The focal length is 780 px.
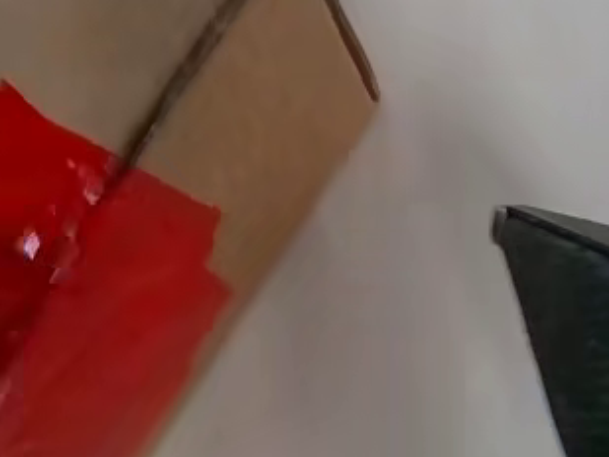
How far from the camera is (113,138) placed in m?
0.101

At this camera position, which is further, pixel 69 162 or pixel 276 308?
pixel 276 308

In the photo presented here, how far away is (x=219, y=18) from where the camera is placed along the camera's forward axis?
103mm

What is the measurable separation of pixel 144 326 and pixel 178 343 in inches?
0.40

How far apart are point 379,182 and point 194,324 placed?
0.041 m

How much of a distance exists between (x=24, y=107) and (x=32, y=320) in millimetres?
31

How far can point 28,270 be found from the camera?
99 mm

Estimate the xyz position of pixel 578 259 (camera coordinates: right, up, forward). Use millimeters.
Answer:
(28, -3, 87)

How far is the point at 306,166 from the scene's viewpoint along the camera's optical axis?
13.5cm

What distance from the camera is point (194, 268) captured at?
0.402 ft

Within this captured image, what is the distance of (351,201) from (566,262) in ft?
0.185

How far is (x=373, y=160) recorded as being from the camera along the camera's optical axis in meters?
0.143

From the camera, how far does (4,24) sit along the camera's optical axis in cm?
11.4

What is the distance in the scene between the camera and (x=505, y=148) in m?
0.136

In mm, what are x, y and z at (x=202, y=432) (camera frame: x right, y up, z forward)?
(-18, -35, 138)

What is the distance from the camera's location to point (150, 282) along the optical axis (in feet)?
0.378

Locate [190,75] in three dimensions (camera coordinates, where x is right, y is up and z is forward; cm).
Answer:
(-1.5, 2.0, 10.2)

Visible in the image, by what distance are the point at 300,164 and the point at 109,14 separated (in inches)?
1.67

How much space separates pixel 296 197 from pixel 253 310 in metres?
0.022

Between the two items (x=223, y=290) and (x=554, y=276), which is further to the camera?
(x=223, y=290)
